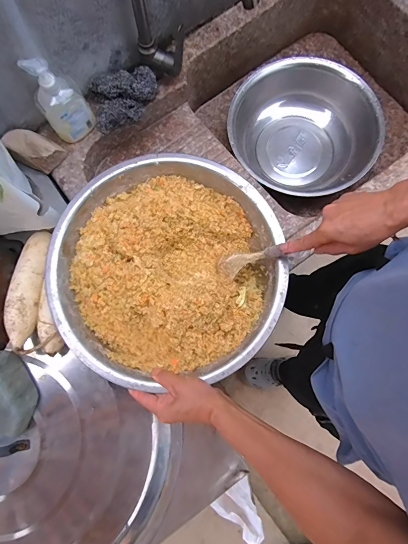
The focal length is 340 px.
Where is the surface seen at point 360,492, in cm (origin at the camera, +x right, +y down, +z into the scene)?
(16.5, 23.2, 35.9)

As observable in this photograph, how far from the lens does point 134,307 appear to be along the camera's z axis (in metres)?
0.57

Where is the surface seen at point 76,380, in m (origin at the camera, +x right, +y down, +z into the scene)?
(-0.221, 0.189, 0.590)

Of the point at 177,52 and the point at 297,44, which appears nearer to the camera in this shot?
the point at 177,52

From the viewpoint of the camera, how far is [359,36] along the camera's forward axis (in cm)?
85.5

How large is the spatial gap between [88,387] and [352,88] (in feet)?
2.82

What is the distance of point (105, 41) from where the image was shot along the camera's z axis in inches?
24.81

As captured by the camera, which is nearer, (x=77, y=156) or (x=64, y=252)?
(x=64, y=252)

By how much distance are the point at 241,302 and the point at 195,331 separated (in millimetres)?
89

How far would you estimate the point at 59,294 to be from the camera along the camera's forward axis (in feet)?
1.81

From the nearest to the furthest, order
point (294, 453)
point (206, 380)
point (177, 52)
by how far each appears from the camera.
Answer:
1. point (294, 453)
2. point (206, 380)
3. point (177, 52)

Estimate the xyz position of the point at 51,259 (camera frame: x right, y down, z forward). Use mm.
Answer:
(-248, -21, 556)

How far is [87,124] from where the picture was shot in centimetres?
67.6

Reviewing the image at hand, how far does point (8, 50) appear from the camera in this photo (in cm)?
53.4

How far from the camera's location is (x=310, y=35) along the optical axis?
905 mm

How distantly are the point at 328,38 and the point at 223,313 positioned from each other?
2.761 feet

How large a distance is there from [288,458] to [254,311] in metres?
0.22

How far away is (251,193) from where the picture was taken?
1.867 feet

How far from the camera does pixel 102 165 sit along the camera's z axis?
0.75 meters

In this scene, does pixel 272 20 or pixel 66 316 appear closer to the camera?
pixel 66 316

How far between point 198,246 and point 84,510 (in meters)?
0.46

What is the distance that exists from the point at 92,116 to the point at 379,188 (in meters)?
0.59

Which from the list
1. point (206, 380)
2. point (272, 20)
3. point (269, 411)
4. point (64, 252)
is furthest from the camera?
point (269, 411)
